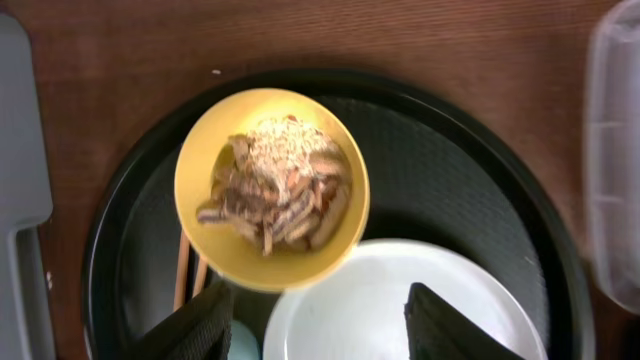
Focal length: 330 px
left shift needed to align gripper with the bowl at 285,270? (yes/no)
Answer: yes
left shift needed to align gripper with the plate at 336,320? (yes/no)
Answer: no
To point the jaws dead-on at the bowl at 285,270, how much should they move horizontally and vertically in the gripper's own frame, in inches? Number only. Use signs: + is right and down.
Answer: (-0.8, 2.7)
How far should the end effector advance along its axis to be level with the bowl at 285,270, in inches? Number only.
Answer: 3.7
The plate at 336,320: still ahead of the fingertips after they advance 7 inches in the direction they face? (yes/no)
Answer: no
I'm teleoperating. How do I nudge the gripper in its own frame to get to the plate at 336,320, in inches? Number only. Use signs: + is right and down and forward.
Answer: (0.5, 4.9, 4.1)
